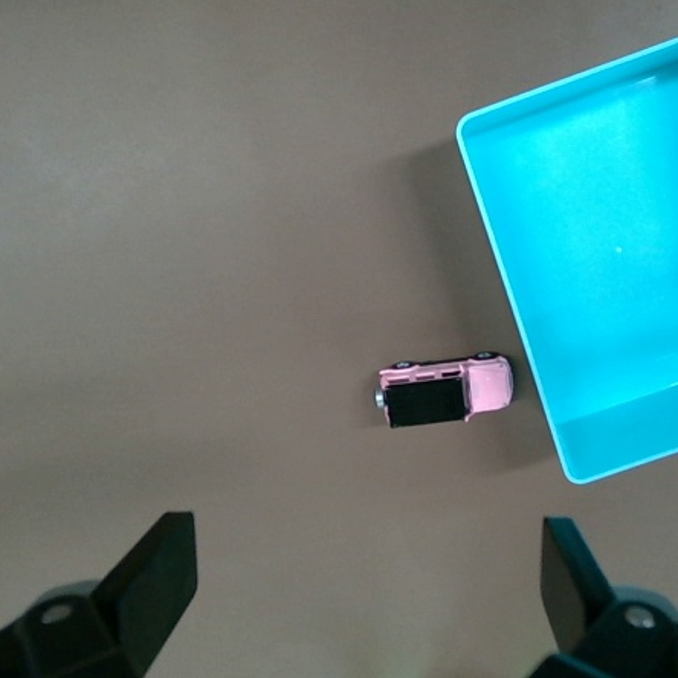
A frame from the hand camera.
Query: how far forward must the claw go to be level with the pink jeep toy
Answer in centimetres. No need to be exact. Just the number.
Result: 38
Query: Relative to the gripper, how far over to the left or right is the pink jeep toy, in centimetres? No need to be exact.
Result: 4 to the right
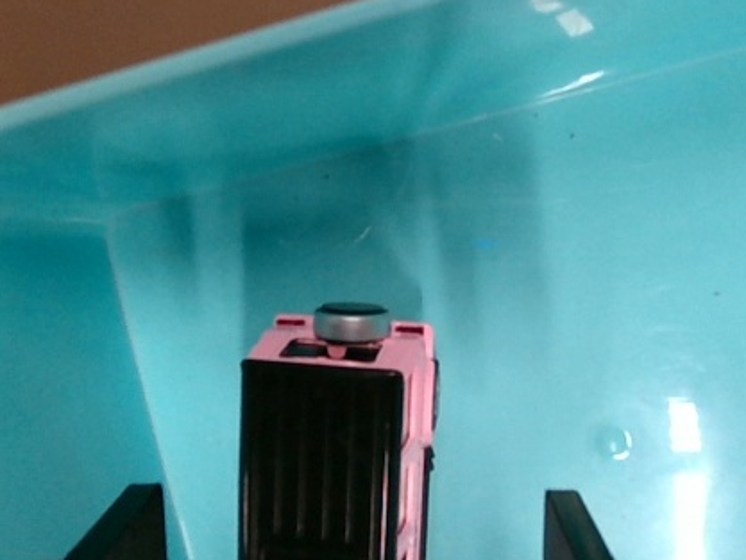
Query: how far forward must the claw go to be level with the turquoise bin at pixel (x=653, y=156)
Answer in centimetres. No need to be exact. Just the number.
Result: 6
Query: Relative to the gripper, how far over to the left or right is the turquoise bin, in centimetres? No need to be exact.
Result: 9 to the right
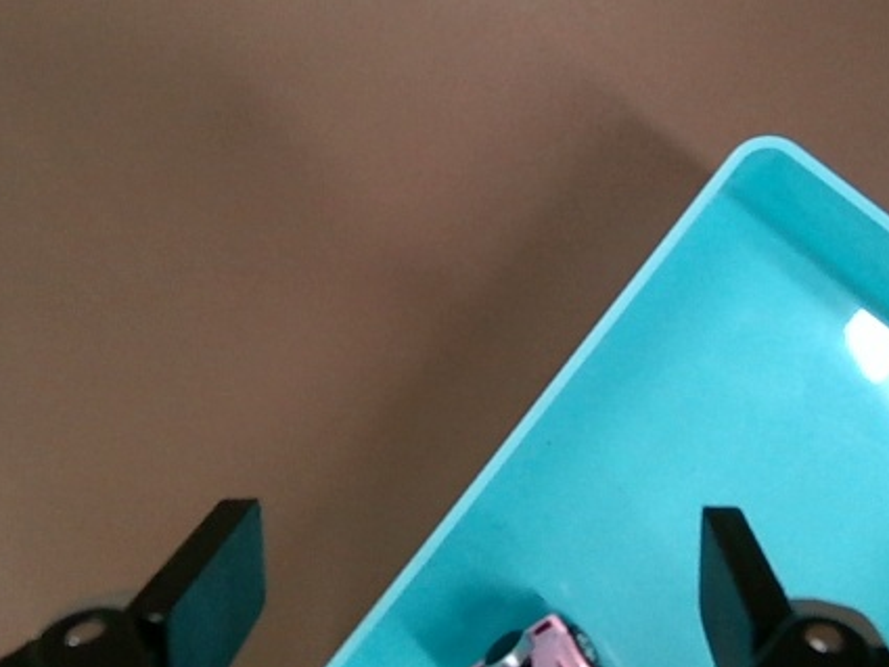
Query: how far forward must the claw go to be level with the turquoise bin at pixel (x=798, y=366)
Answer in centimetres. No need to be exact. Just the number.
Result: 19
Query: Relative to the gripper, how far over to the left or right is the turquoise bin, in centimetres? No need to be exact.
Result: 13 to the right
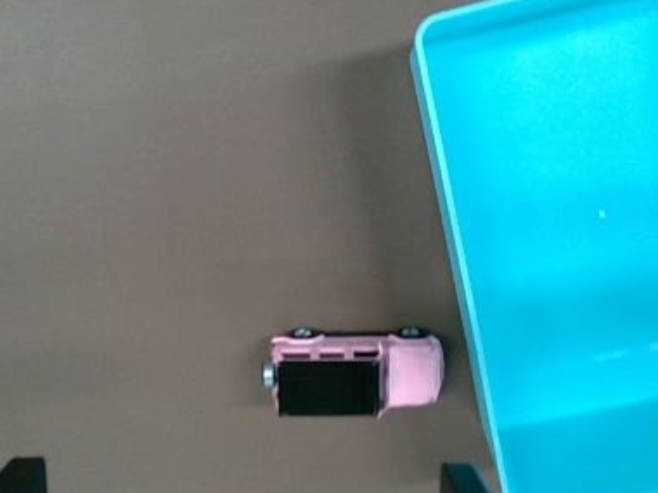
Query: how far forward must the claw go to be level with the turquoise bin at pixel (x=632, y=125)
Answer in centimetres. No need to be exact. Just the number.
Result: 32
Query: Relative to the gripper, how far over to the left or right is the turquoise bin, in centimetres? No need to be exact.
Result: 25 to the right
